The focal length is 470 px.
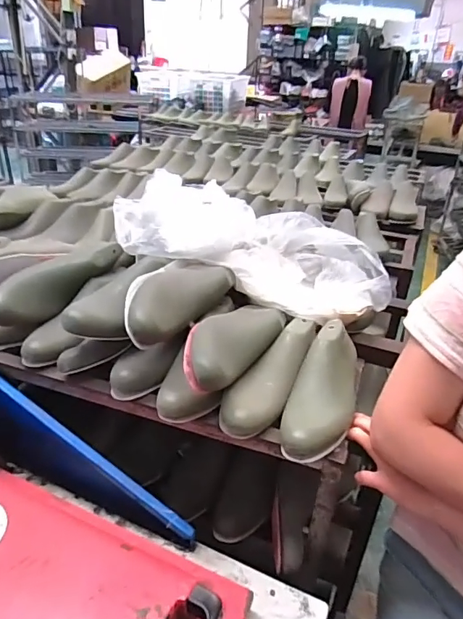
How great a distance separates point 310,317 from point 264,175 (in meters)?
1.029

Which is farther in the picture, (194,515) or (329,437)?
(194,515)

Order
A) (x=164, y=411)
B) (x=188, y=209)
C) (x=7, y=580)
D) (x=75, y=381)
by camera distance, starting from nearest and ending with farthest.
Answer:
(x=7, y=580)
(x=164, y=411)
(x=75, y=381)
(x=188, y=209)

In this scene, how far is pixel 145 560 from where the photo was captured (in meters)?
0.561

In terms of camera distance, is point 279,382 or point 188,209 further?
point 188,209

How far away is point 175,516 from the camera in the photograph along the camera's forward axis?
71.1cm

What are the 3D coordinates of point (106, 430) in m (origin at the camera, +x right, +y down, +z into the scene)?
(-0.233, 0.226, 0.870)

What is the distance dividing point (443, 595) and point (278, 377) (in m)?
0.392

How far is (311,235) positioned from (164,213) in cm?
27.3

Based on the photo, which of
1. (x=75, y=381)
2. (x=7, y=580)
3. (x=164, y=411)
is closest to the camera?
(x=7, y=580)

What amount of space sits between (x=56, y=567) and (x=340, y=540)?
73.8cm

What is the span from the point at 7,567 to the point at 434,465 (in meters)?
0.524

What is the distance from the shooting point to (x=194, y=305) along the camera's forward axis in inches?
27.76

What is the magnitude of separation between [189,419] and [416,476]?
1.010ft

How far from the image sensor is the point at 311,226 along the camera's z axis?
0.871m

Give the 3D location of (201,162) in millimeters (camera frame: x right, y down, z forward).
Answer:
(-117, -565, 1793)

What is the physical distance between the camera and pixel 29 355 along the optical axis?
2.470ft

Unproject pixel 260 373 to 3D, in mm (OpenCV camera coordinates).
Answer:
(42, 93, 679)

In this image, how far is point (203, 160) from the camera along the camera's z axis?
1.796 metres

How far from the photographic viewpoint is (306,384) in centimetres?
66.3

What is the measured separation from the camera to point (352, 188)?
1600 millimetres

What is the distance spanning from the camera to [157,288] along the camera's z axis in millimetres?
690

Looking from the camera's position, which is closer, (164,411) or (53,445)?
(164,411)
